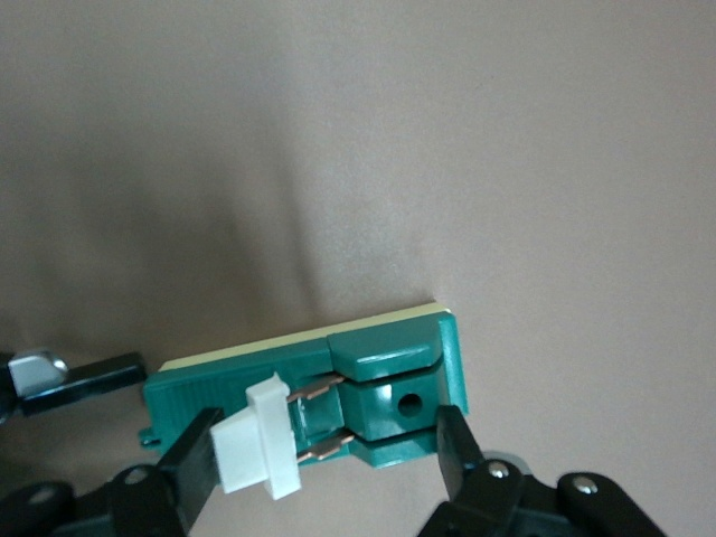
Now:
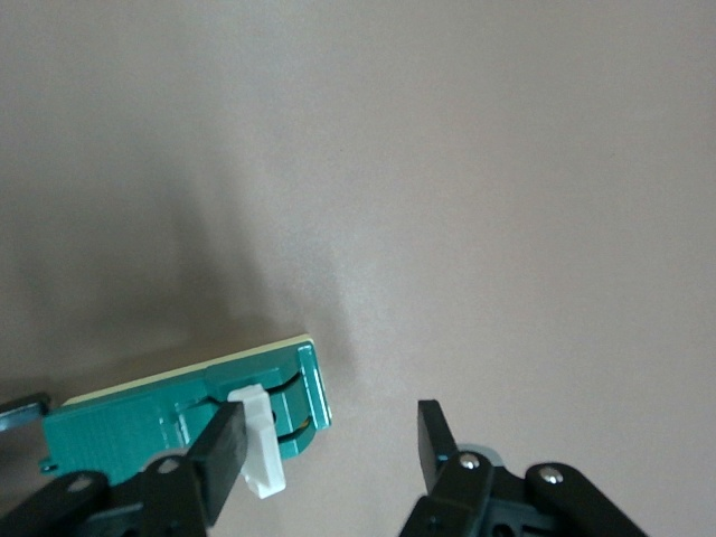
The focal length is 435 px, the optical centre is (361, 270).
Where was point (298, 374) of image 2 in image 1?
[442, 354]
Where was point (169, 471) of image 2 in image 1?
on the gripper
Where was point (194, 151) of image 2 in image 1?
[317, 69]
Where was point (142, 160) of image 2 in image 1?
[256, 78]
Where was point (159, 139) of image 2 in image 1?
[276, 52]
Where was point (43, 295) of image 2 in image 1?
[138, 238]
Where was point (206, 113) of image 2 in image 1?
[334, 21]
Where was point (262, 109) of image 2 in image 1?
[401, 19]
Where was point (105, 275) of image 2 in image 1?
[208, 218]
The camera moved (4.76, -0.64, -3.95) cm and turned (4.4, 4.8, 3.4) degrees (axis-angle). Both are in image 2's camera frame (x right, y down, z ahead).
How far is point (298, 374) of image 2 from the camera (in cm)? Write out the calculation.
Same point in image 1: (442, 354)
Lens distortion: small
Without the rotation = (442, 354) rotated by (-4.4, -4.8, -3.4) degrees = (412, 384)
Disparity in x = 412 - 298 = 114 px
Pixels from centre = 412 - 361 = 51 px
Depth = (focal length × move right - pixels from centre × move ahead) / disparity = (435 × 4.76 - 51 × (-3.95)) / 114 = (2070.6 - (-201.45)) / 114 = 2272.05 / 114 = 19.9 cm
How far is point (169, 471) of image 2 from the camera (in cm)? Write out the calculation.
Same point in image 1: it moves with the camera, so can't triangulate
Estimated depth ≈ 11.2 cm
